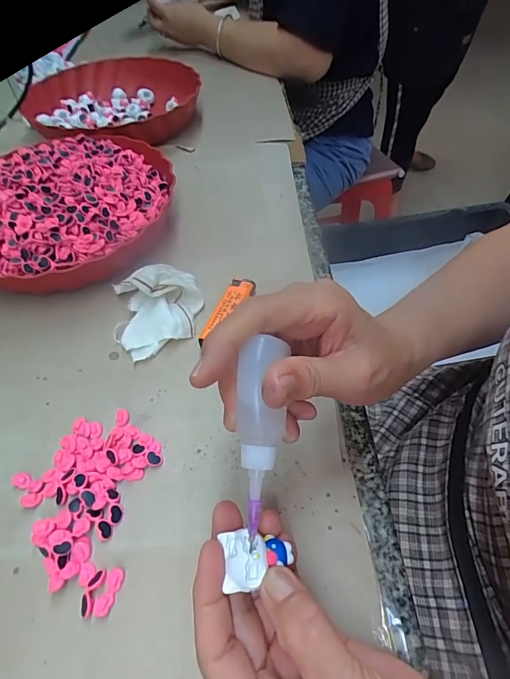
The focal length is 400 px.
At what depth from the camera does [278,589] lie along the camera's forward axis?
0.175 m

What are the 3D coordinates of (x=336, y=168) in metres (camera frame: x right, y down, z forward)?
(0.184, -0.387, 0.902)

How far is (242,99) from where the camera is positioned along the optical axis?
835 mm

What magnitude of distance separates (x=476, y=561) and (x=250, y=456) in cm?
19.6

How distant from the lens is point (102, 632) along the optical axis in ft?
0.726

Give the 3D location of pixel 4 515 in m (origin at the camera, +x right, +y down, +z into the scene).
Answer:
(-0.164, 0.116, 0.262)

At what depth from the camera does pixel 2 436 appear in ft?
0.981

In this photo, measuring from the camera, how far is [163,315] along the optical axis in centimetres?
34.1

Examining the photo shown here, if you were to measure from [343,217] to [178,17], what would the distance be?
57.9cm

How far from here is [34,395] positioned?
32.0 cm

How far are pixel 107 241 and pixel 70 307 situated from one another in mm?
72

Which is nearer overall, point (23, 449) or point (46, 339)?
point (23, 449)

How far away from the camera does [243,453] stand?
0.617 ft

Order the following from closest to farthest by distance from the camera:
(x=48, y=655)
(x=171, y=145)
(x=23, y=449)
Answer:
(x=48, y=655) → (x=23, y=449) → (x=171, y=145)

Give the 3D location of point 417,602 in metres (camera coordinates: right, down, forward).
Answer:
(0.114, 0.184, 0.280)

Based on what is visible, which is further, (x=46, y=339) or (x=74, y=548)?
(x=46, y=339)

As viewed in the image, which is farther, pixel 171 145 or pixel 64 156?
pixel 171 145

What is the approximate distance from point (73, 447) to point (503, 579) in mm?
289

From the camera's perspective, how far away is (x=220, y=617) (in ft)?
0.572

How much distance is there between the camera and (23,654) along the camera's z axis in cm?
21.6

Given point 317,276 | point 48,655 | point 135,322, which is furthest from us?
point 317,276

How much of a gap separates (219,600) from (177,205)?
1.350 ft

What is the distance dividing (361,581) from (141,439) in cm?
16.8
